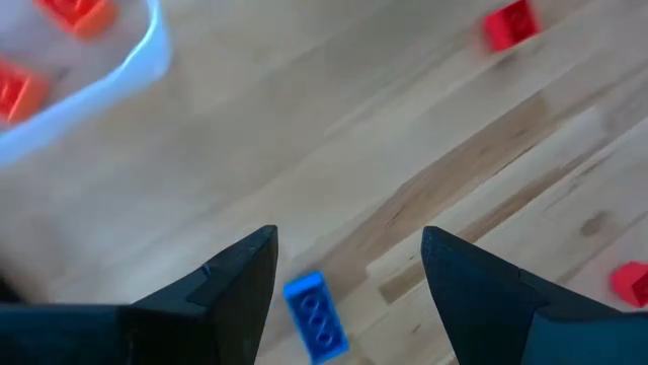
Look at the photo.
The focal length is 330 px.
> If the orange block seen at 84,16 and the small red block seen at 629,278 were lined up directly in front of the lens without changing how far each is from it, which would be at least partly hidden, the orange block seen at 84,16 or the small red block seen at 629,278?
the small red block
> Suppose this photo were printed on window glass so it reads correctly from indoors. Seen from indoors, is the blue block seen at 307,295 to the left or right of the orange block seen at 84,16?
right
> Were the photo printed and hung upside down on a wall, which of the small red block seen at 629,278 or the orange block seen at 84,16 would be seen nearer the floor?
the orange block
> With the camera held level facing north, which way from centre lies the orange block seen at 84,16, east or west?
west
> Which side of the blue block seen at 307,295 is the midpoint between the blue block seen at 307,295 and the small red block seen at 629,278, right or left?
right
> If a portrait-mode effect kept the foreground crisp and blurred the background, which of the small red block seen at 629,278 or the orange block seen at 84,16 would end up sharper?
the orange block
